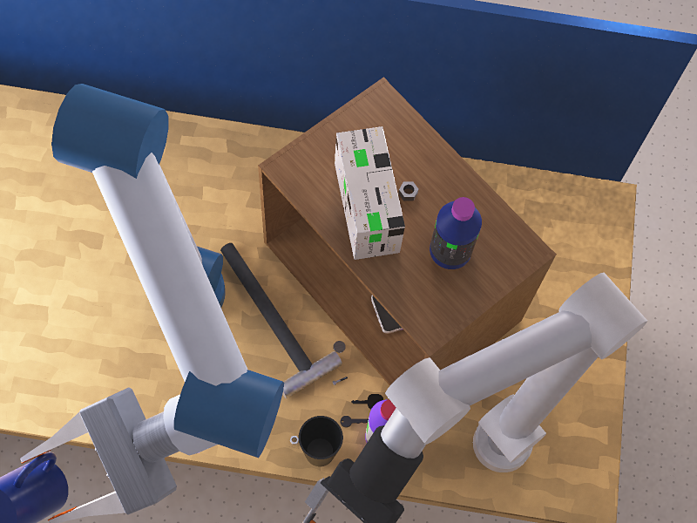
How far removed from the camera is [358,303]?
1893 millimetres

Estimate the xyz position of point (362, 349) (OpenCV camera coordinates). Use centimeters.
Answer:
(2.3, 14.8, 186.1)

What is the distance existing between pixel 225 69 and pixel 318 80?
0.177 metres

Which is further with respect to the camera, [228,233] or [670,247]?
[670,247]

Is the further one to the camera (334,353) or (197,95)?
(197,95)

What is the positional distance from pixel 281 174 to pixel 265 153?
0.347m

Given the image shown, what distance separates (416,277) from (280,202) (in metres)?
0.325

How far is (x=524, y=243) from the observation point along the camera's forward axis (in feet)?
5.392

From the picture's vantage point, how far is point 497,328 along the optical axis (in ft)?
5.865

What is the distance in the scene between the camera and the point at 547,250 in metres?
1.641

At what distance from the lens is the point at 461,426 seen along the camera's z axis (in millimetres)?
1823

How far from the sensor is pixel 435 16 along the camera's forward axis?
1.815 meters

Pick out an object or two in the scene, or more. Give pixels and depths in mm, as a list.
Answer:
- bottle (455, 234): 1525 mm
- nut (409, 186): 1665 mm

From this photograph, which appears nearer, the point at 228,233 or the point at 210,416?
the point at 210,416

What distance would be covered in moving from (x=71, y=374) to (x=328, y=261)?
1.558 feet

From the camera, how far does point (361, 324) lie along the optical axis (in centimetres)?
187.8

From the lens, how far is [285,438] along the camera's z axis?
1804mm

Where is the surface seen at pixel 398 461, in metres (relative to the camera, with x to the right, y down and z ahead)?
(0.061, 0.245, 1.350)
